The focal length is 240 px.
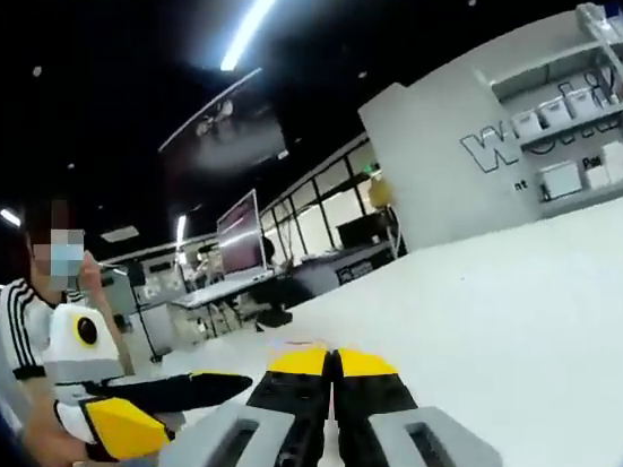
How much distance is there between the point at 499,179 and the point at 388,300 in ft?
7.70

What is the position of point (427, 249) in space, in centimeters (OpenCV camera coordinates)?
(56.0, 7.5, 106.7)

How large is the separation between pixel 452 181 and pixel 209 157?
247.4cm

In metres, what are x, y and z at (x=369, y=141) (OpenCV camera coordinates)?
(0.915, -1.483, 3.617)

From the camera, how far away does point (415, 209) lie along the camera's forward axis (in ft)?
8.69

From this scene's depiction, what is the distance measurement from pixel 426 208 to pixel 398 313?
2482 mm

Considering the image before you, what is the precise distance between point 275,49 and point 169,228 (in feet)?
15.31

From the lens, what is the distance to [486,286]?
1.143ft

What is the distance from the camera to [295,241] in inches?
210.63

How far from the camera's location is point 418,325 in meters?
0.33

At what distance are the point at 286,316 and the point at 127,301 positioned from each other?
537.3cm

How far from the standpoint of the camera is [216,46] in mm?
1497

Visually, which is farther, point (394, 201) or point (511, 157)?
point (394, 201)

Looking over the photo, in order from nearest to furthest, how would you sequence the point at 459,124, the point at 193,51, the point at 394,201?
the point at 193,51 < the point at 459,124 < the point at 394,201

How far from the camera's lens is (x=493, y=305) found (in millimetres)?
269

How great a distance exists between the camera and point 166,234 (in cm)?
495.9

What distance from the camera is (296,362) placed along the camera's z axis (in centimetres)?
9.1

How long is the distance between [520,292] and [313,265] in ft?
7.47

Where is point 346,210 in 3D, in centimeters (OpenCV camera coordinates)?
(62.1, -40.2, 424.1)

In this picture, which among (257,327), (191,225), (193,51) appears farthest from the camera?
(191,225)

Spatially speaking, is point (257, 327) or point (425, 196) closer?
point (257, 327)

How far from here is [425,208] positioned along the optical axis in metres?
2.56
